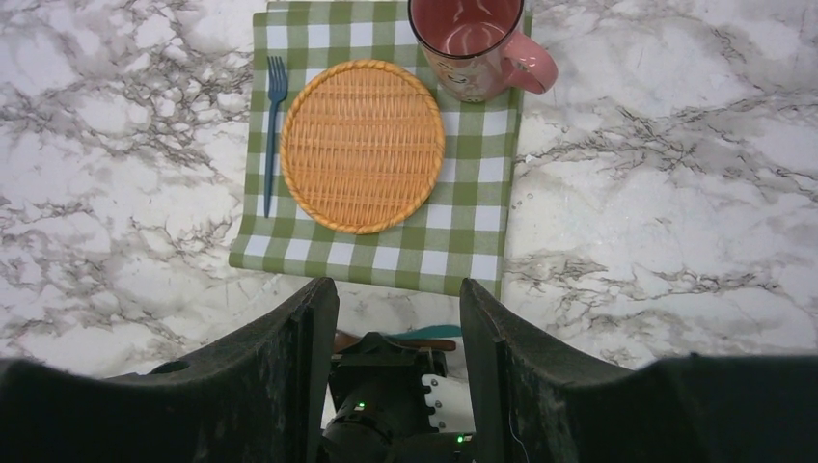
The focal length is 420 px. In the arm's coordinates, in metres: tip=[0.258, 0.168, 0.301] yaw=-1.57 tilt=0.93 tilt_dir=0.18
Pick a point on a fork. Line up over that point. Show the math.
Fork: pixel (277, 69)
Spot straight below the gripper: (472, 262)
Offset right in the picture ~ -0.214 m
Offset up in the picture ~ 0.217 m
Picture right, in the arm's axes = (cos(yaw), sin(yaw)) = (cos(-1.57), sin(-1.57)) = (0.001, -1.000)
Picture up, in the arm's axes = (-sin(yaw), cos(yaw)) = (1.000, 0.001)
Move = offset right * picture right + offset up * picture up = -0.214 * (0.001, -1.000) + 0.217 * (1.000, 0.001) = (0.217, 0.214) m
Target = tip + move = (0.258, 0.168) + (0.217, 0.214) = (0.475, 0.382) m
Distance to move = sqrt(0.217**2 + 0.214**2) = 0.305 m
Already lined up (within 0.02 m)? 0.305 >= 0.02, so no
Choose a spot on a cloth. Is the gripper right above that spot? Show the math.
Cloth: pixel (441, 248)
Spot straight below the gripper: (472, 262)
Offset right in the picture ~ -0.032 m
Offset up in the picture ~ 0.014 m
Picture right, in the arm's axes = (cos(yaw), sin(yaw)) = (cos(-1.57), sin(-1.57)) = (0.001, -1.000)
Picture up, in the arm's axes = (-sin(yaw), cos(yaw)) = (1.000, 0.001)
Move = offset right * picture right + offset up * picture up = -0.032 * (0.001, -1.000) + 0.014 * (1.000, 0.001) = (0.014, 0.032) m
Target = tip + move = (0.258, 0.168) + (0.014, 0.032) = (0.272, 0.200) m
Distance to move = sqrt(0.014**2 + 0.032**2) = 0.035 m
Lined up (within 0.02 m)? 0.035 >= 0.02, so no
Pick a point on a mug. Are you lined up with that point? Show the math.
Mug: pixel (481, 38)
Spot straight below the gripper: (472, 262)
Offset right in the picture ~ 0.014 m
Offset up in the picture ~ 0.217 m
Picture right, in the arm's axes = (cos(yaw), sin(yaw)) = (cos(-1.57), sin(-1.57)) = (0.001, -1.000)
Picture up, in the arm's axes = (-sin(yaw), cos(yaw)) = (1.000, 0.001)
Move = offset right * picture right + offset up * picture up = 0.014 * (0.001, -1.000) + 0.217 * (1.000, 0.001) = (0.217, -0.014) m
Target = tip + move = (0.258, 0.168) + (0.217, -0.014) = (0.475, 0.154) m
Distance to move = sqrt(0.217**2 + (-0.014)**2) = 0.217 m
Lined up (within 0.02 m)? 0.217 >= 0.02, so no
